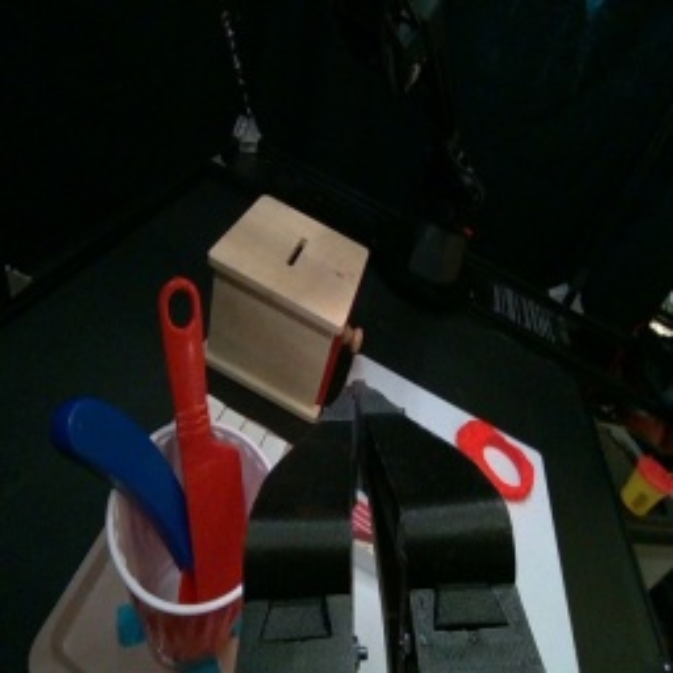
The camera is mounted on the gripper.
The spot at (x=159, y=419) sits 42 cm from the camera.
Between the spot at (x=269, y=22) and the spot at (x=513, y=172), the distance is 58 cm.
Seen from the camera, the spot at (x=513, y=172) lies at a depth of 89 cm.
